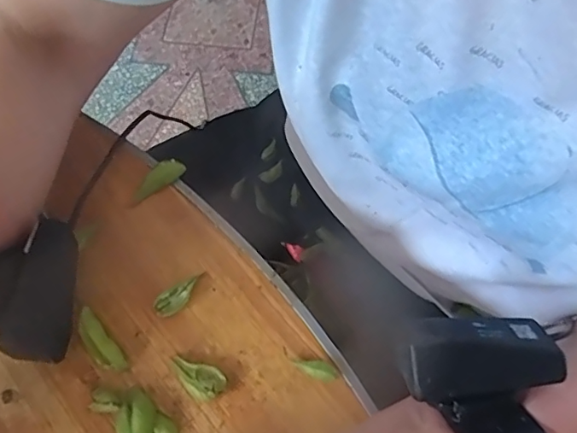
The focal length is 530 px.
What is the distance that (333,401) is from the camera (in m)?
0.293

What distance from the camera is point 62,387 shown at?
0.294 m

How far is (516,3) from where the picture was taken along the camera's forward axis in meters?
0.213

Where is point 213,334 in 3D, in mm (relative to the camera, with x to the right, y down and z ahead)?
(-43, 68, 304)

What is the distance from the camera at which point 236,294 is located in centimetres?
31.1

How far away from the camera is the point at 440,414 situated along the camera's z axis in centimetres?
24.9

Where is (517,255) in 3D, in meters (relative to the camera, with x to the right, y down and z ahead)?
(0.125, 0.021, 0.289)

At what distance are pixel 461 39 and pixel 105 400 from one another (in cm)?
25.2

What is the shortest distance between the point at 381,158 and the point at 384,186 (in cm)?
4.0

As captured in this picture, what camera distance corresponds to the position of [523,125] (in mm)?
240

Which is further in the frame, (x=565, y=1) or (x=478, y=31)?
(x=478, y=31)

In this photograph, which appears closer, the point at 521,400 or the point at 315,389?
the point at 521,400

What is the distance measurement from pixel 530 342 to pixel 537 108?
105 millimetres

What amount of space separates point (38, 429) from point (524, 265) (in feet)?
0.915

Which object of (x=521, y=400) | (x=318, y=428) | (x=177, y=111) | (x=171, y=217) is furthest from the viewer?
(x=177, y=111)

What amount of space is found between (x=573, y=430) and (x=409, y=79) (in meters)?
0.178

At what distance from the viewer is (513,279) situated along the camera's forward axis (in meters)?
0.309

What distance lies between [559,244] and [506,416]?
8.4 centimetres

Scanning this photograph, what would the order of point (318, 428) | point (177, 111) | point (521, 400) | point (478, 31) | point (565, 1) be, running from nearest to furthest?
1. point (565, 1)
2. point (478, 31)
3. point (521, 400)
4. point (318, 428)
5. point (177, 111)

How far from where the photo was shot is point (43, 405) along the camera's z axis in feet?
0.953

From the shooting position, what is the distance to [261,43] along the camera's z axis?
120.9 centimetres

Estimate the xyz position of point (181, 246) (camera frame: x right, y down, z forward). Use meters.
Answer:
(-0.066, 0.018, 0.322)

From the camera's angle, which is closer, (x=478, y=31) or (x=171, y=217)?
(x=478, y=31)
